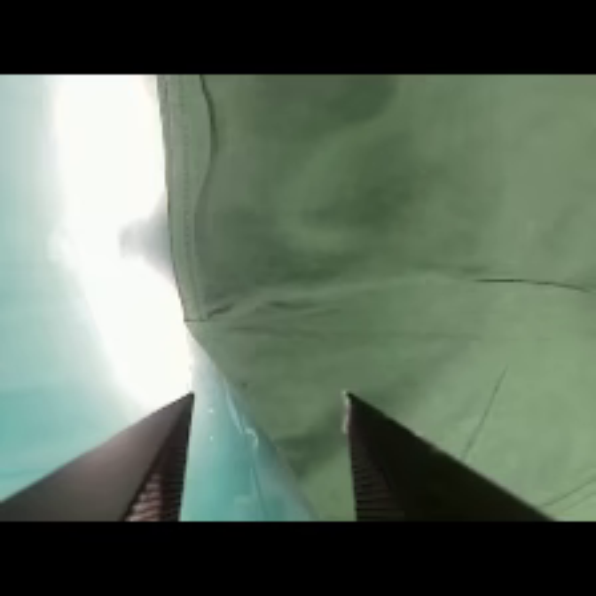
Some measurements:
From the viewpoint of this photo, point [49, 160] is 9.9 in away.
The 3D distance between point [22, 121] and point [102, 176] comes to 1.4 in.
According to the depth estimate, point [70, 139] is 9.8 in from the camera.
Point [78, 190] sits 10.0 in from the camera.
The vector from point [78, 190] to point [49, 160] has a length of 0.6 in.
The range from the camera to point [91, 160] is 9.9 in.
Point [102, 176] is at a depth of 10.0 in.
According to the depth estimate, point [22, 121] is 9.7 in from the camera.
